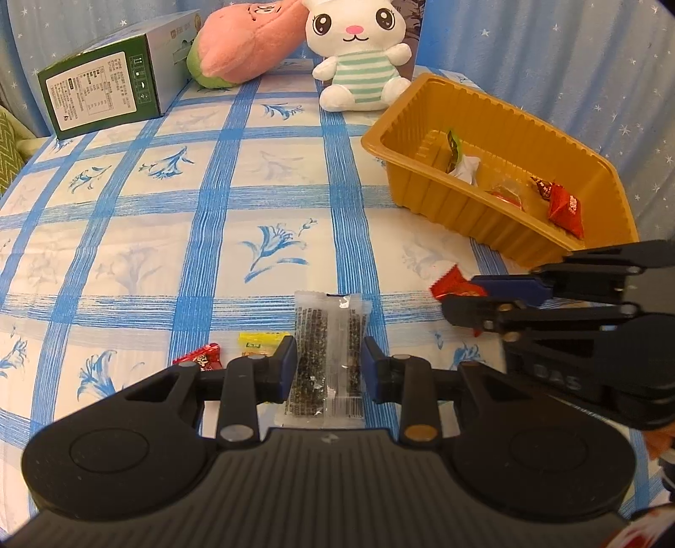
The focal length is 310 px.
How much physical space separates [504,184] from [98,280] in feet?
1.27

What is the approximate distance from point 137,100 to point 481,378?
46.4 centimetres

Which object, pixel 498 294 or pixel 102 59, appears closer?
pixel 498 294

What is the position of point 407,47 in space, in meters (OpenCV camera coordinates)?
(0.093, -0.264, 0.303)

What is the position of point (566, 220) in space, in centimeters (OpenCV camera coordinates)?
(24.9, -4.9, 26.0)

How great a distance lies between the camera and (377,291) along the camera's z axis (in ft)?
0.72

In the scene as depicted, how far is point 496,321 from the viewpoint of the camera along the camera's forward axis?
5.30 inches

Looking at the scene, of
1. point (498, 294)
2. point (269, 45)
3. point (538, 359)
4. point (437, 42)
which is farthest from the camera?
point (437, 42)

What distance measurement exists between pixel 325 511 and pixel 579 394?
0.296 feet

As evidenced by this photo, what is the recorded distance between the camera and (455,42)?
510mm

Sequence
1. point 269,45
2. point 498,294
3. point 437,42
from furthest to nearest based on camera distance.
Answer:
1. point 437,42
2. point 269,45
3. point 498,294

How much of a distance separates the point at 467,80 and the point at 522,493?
2.279 ft

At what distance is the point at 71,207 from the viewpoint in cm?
24.8

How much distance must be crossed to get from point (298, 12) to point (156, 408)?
466 millimetres

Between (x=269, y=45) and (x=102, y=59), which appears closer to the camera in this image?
(x=102, y=59)

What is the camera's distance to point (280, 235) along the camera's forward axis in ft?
0.80

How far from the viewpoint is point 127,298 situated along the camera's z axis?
7.88 inches

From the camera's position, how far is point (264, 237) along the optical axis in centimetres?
24.0

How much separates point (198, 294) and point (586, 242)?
0.38 meters

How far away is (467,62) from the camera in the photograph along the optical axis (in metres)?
0.54

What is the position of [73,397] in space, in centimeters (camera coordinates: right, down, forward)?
(-17.8, 9.0, 15.1)

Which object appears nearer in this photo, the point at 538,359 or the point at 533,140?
the point at 538,359

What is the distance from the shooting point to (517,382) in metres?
0.07
